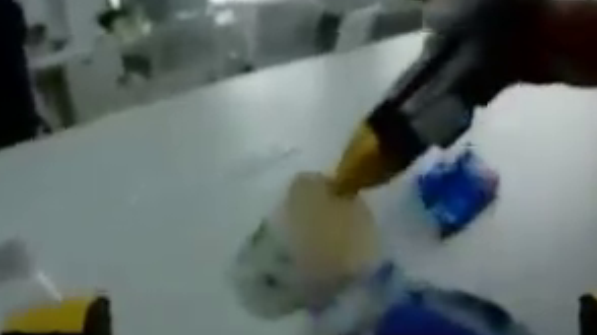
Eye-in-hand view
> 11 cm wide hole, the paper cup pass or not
Yes.
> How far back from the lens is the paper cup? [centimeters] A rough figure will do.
Approximately 23 cm.
